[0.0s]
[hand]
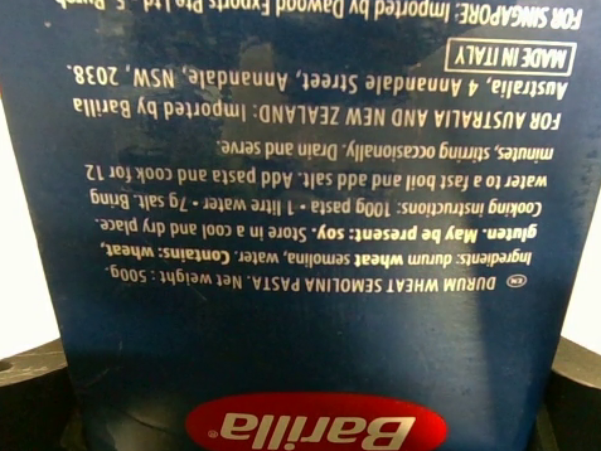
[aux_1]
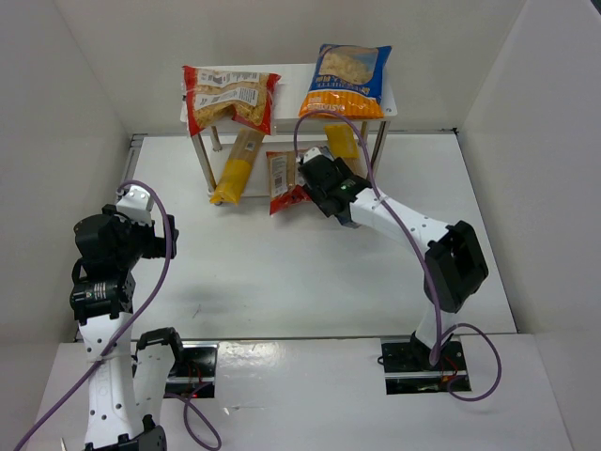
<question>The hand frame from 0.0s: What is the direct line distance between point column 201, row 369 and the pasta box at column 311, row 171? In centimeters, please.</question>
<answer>1.6</answer>
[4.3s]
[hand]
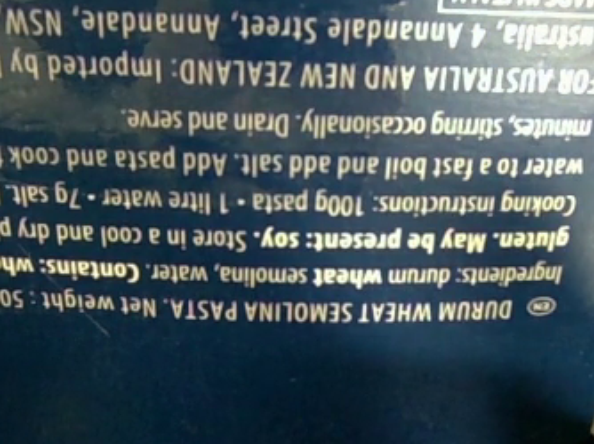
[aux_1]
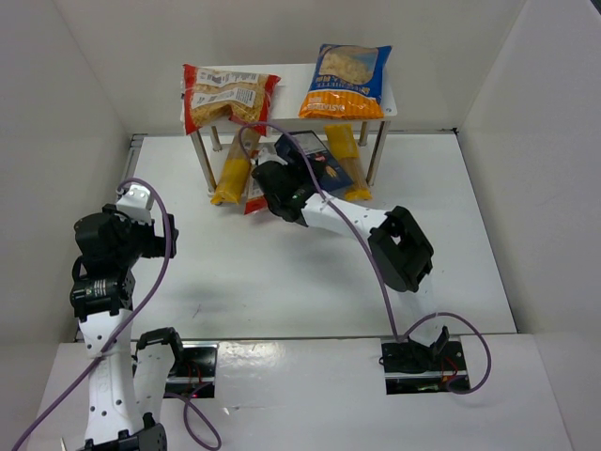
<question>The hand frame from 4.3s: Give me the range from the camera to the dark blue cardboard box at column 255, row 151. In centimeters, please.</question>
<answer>2.9</answer>
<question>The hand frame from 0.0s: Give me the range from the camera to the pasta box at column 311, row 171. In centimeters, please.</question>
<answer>2.9</answer>
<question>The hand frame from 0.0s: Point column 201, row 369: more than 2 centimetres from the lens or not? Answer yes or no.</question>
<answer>yes</answer>
